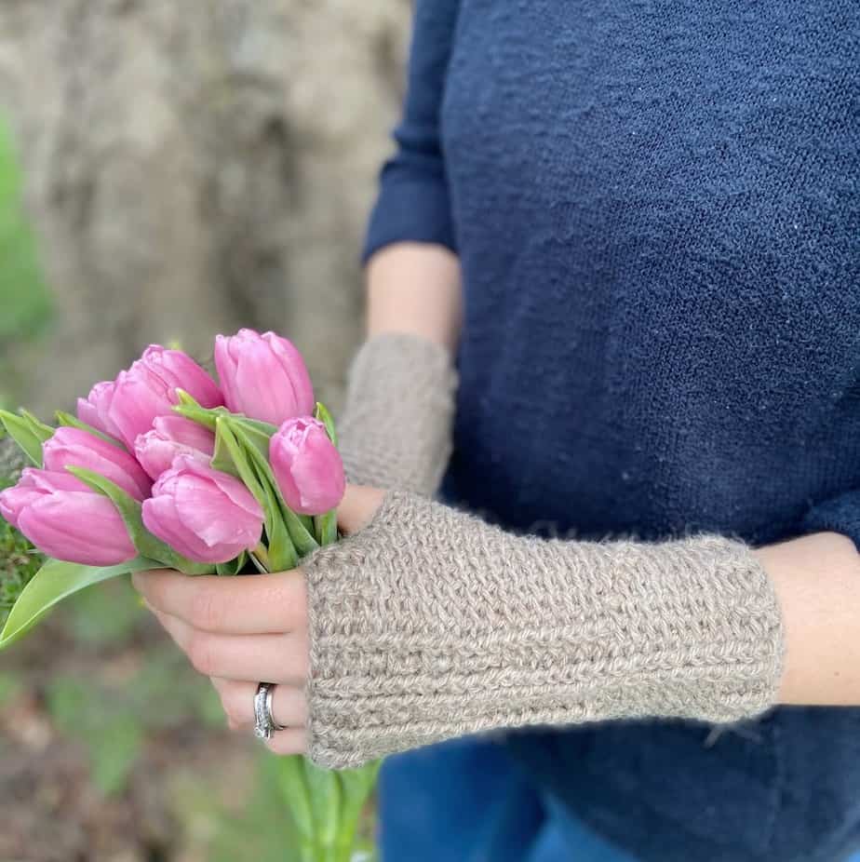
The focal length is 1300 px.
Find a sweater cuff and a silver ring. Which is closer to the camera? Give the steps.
Sweater cuff: at (409, 213), depth ~ 67.5 cm
Silver ring: at (264, 712), depth ~ 47.4 cm
Comparison: 47.4 < 67.5
Closer to the camera: silver ring
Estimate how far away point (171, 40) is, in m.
0.987
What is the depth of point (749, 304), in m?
0.488
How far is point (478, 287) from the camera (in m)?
0.604
